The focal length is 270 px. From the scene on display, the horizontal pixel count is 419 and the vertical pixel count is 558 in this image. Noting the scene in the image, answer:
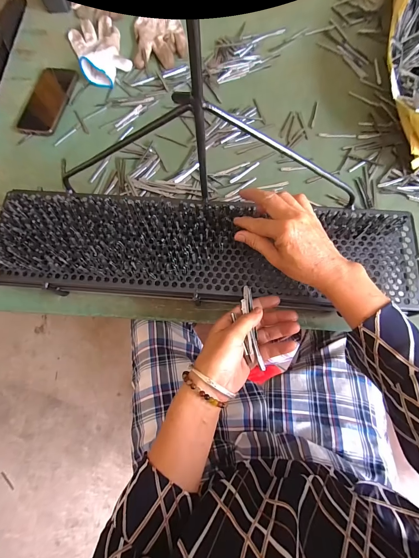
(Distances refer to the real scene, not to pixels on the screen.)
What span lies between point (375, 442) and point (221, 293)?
0.31 m

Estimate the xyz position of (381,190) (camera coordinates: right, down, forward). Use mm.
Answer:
(302, -156, 471)

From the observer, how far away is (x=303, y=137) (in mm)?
506

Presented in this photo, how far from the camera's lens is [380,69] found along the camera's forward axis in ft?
1.80

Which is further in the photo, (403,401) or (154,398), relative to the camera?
(154,398)

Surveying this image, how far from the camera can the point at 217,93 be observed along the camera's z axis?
53.9 centimetres

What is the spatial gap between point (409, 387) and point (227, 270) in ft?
0.76

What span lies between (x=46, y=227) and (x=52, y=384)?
83.9cm

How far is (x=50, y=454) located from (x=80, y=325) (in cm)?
44.5

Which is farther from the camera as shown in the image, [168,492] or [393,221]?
[393,221]

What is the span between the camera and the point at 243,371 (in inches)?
12.34

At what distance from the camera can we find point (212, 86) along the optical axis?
0.54 metres

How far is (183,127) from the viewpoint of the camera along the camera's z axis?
1.714 ft

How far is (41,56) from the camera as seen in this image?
0.60 meters

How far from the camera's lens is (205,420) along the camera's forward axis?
0.29 metres

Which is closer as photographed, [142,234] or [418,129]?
[142,234]

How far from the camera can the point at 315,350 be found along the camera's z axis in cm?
49.7

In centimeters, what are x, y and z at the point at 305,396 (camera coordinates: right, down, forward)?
(15.5, 18.9, 43.1)

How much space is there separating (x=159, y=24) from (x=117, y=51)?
131mm

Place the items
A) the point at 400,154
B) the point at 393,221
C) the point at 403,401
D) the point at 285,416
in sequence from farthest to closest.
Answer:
the point at 400,154
the point at 285,416
the point at 393,221
the point at 403,401

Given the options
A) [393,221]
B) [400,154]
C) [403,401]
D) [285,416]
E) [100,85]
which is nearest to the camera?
[403,401]

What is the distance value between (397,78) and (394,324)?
1.598 ft

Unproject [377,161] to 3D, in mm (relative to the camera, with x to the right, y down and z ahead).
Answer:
(305, -213, 485)
